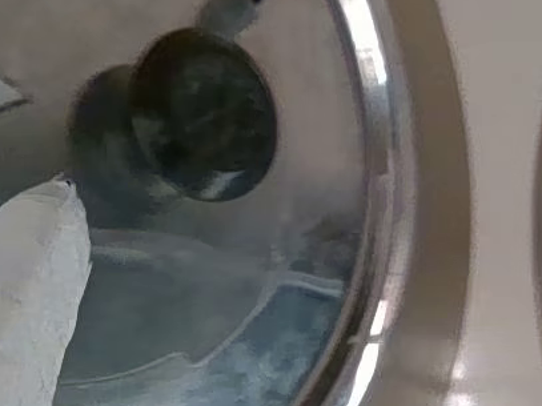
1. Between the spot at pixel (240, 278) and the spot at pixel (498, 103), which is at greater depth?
spot at pixel (498, 103)
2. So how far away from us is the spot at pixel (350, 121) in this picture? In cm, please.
28.1
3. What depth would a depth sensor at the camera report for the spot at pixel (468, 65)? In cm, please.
32.6
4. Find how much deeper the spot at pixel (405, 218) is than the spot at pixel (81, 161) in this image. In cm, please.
6.2
